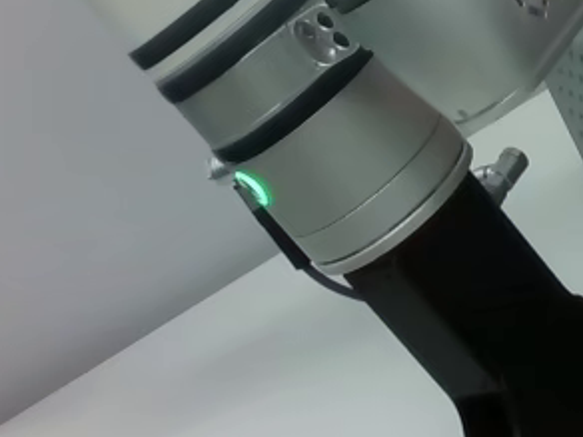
I'm wondering how far the spot at (416, 258) is from the spot at (214, 188). [mm] ~461mm
What is the depth separation between the spot at (316, 150) and the spot at (208, 320), the farther of the two, in mm? ~426mm
Estimate the distance from the camera to the spot at (190, 262). [mm] ~790mm
Say the depth of the spot at (184, 322). [mm] ~763mm
The spot at (214, 188) vs the spot at (416, 258): how much deeper into the scene is the first, in mm? ~453mm
Depth to the spot at (464, 248), please. [mm] ~331mm
Calculate the distance from the spot at (208, 320) to the spot at (316, 150). [mm] ~437mm
